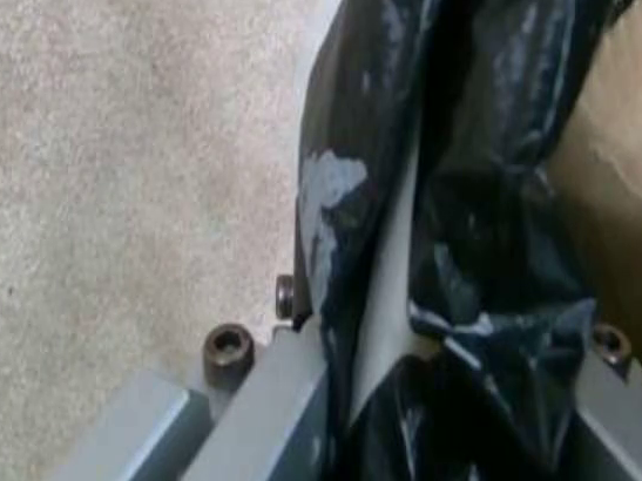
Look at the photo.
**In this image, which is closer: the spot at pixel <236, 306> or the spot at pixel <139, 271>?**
spot at pixel <139, 271>

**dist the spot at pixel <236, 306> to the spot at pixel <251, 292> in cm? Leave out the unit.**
1.9

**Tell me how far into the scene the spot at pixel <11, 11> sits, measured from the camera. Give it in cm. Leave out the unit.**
36.5

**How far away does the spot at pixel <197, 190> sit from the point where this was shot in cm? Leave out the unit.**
46.3

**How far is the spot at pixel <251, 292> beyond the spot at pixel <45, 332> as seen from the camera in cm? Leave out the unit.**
12.5

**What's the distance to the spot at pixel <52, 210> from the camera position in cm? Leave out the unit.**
37.9

